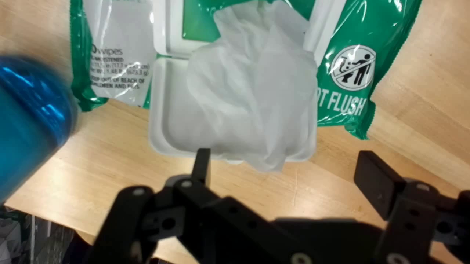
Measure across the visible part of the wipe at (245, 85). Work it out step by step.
Real size ≈ 7.5 cm
Edge pixels: (187, 85), (316, 86)
Apparent size = √((316 − 187)² + (86 − 85)²) = 129 px
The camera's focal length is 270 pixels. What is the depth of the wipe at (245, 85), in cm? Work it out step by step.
Distance from the camera = focal length × real size / apparent size = 270 × 7.5 / 129 = 15.7 cm
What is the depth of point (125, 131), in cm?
24.9
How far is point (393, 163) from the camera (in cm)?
28.2
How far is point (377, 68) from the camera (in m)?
0.188
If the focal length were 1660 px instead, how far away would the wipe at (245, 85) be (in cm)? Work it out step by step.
Distance from the camera = focal length × real size / apparent size = 1660 × 7.5 / 129 = 96.5 cm
